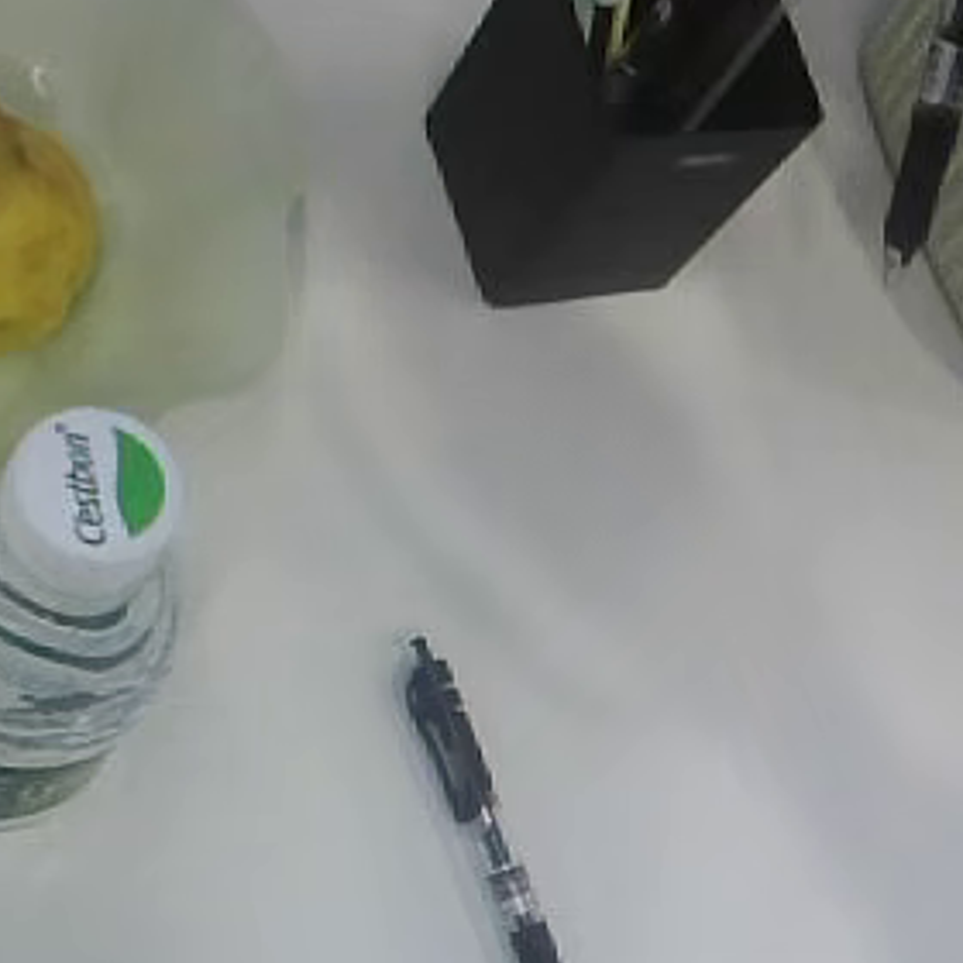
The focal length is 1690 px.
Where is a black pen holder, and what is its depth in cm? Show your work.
Pixel: (582, 201)
Opposite edges: (461, 55), (729, 216)
Size in pixels = √((729 − 461)² + (216 − 55)²) = 313 px
True size ≈ 10.0 cm
Depth = focal length × true size / size in pixels = 1690 × 10.0 / 313 = 54.0 cm
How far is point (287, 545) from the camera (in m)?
0.516
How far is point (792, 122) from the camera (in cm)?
51.7
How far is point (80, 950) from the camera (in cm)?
45.7
